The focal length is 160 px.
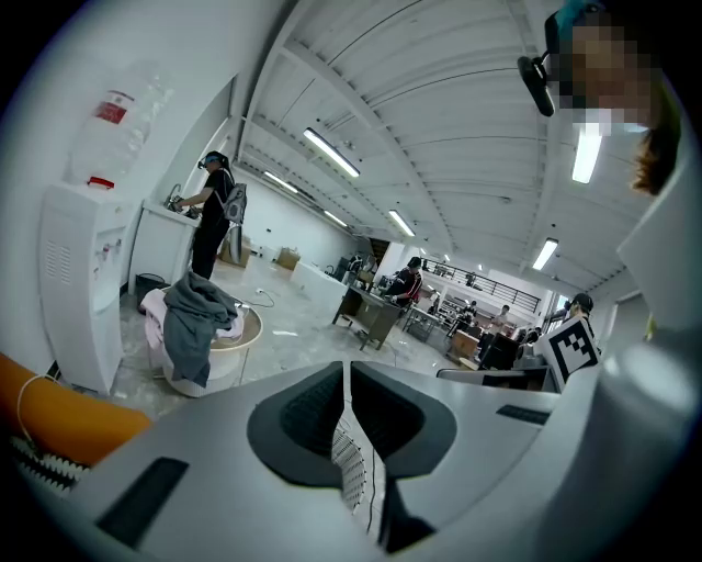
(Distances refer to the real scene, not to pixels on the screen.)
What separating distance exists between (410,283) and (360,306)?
923 mm

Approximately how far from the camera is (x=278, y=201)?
15.782 feet

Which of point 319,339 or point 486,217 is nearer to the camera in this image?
point 319,339

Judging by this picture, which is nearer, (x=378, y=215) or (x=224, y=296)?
(x=224, y=296)

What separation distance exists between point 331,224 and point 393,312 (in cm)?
416.0

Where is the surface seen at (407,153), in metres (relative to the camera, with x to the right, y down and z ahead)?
(0.935, -1.972, 2.045)

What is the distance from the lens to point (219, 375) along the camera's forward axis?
0.643 m

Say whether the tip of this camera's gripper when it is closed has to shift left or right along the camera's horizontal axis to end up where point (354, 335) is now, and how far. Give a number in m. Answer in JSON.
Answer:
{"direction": "right", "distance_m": 0.144}

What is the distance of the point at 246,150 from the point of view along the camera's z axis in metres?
3.373

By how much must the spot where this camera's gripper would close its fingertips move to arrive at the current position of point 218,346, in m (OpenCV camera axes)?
(-0.502, 0.193, 0.424)

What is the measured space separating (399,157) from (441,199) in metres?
1.263

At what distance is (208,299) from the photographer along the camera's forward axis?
55.4 cm

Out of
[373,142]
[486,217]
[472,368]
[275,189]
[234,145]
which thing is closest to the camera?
[472,368]

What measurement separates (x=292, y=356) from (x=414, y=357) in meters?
2.308

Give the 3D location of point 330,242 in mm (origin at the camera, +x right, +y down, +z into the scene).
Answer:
(-514, -1431, 5620)

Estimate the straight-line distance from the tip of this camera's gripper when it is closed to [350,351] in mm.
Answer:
2079

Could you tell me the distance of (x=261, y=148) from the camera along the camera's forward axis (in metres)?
3.363

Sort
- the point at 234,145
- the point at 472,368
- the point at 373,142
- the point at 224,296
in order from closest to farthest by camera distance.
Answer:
the point at 224,296, the point at 472,368, the point at 373,142, the point at 234,145

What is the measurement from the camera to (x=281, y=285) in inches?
135.52

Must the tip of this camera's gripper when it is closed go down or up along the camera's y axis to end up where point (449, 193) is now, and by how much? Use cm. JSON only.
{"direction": "up", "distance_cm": 164.8}

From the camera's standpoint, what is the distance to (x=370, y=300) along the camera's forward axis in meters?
2.349

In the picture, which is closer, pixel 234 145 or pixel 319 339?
pixel 319 339

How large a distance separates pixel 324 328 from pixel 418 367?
64.66 inches

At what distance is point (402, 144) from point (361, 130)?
2.088 ft

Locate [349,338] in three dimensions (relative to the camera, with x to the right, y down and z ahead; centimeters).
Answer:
(5.7, 83.3, 242.5)

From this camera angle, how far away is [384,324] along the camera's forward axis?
2319mm

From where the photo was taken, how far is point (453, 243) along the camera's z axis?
4102 mm
